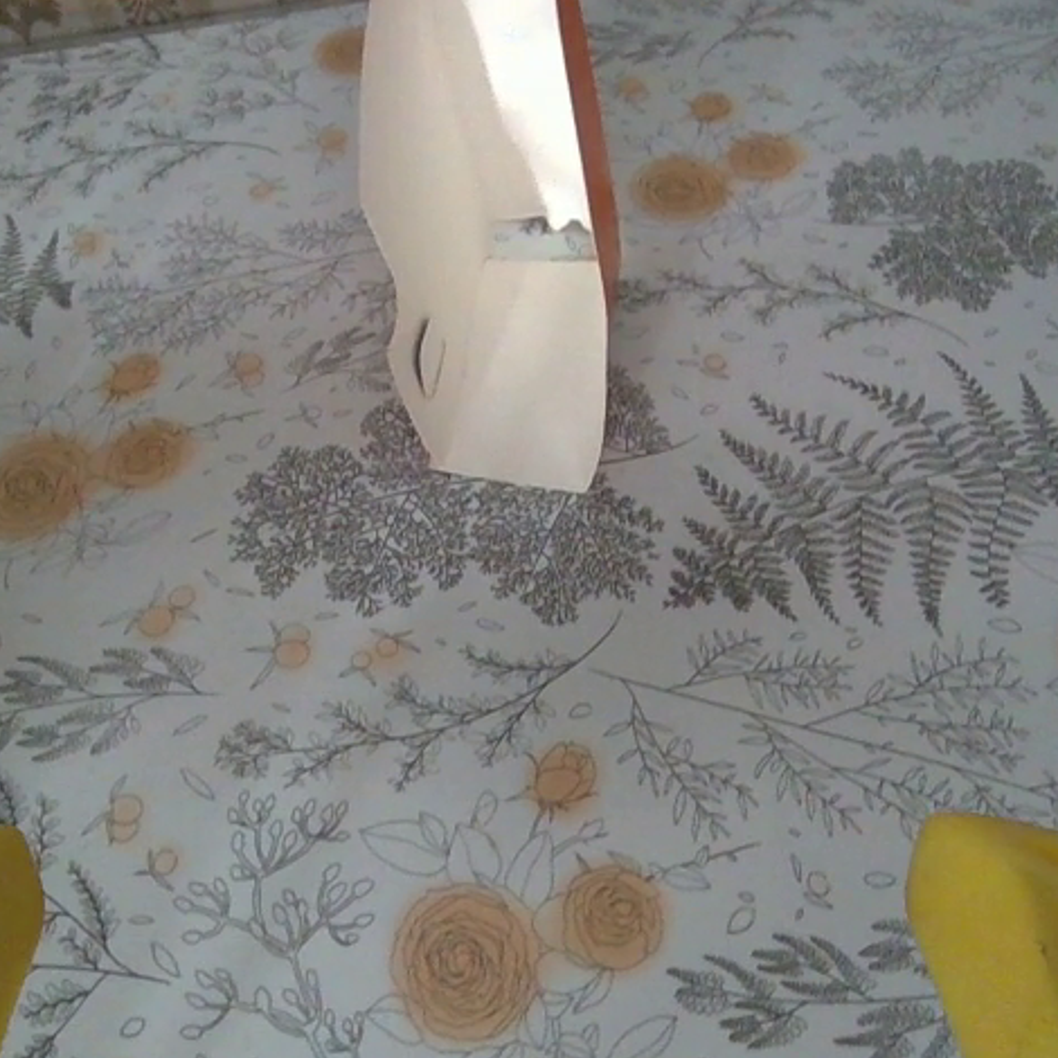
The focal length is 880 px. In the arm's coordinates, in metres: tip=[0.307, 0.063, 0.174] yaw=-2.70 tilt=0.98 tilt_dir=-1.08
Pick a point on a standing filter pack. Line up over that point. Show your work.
Standing filter pack: pixel (491, 259)
Where the gripper would land: (522, 973)
Offset right in the image ≈ 0.003 m
Offset up in the image ≈ 0.170 m
Image right, in the arm's axes = (cos(yaw), sin(yaw)) = (cos(-2.70), sin(-2.70)) = (-0.904, -0.427)
Image up, in the arm's axes = (-sin(yaw), cos(yaw)) = (0.427, -0.904)
Move = offset right × image right + offset up × image up = 0.003 × (-0.904, -0.427) + 0.170 × (0.427, -0.904) = (0.070, -0.155) m
Target = tip + move = (0.307, 0.063) + (0.070, -0.155) = (0.377, -0.092) m
Length of the move = √(0.070² + (-0.155)²) = 0.170 m
Lined up already (within 0.02 m)? 0.170 ≥ 0.02, so no
